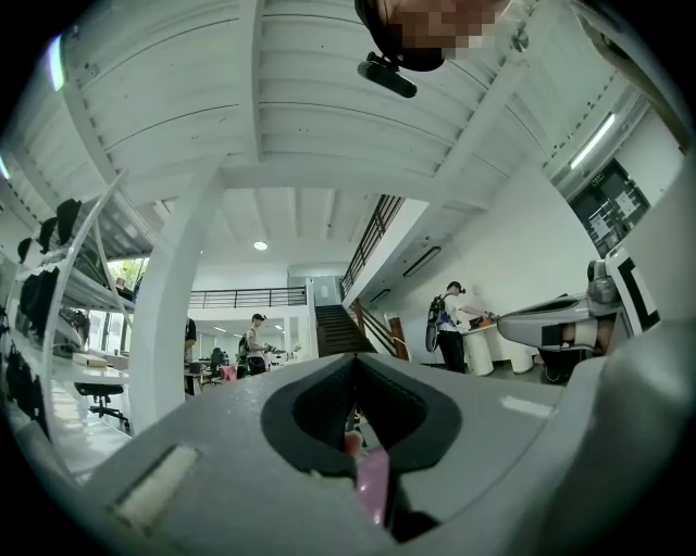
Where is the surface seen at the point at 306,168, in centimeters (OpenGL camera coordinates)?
(-39.2, 91.4, -127.5)

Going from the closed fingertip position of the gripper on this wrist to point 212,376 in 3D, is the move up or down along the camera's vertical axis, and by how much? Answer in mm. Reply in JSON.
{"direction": "down", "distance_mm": 2870}

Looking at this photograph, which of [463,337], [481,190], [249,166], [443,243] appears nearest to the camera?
[249,166]

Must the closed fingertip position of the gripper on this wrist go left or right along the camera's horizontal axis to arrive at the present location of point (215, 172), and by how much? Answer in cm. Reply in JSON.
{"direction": "left", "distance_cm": 112.6}

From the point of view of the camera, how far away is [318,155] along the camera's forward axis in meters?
1.386

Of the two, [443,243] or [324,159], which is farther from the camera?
[443,243]

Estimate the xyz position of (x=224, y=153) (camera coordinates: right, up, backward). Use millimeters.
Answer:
(-1202, 1135, -1121)

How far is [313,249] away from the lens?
6.636 metres

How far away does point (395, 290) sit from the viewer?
5008mm

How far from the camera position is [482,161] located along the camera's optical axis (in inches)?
58.95

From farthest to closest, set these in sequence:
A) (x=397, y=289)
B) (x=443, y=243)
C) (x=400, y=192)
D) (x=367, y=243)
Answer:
(x=397, y=289)
(x=367, y=243)
(x=443, y=243)
(x=400, y=192)

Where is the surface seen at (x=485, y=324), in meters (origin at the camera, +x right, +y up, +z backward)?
(2.067, -0.798, -2.037)

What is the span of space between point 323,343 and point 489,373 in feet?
8.732

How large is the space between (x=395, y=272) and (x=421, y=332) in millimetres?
1730

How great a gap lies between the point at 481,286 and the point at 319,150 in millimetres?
3079

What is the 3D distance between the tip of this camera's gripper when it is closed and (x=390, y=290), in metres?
5.163

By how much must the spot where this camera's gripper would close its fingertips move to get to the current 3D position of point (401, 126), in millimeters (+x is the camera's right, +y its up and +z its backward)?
(467, 1418, -1079)

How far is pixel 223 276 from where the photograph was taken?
524.3 centimetres

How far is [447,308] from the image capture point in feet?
7.443

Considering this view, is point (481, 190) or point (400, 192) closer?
point (400, 192)

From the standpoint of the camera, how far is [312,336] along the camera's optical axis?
2.428 m

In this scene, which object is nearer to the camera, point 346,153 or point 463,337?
point 346,153

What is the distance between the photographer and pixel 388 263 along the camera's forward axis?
3221 millimetres

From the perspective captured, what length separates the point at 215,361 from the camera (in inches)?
138.63

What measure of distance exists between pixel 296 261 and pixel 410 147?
5.583m

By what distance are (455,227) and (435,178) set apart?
4.675ft

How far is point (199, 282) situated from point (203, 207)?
607.0cm
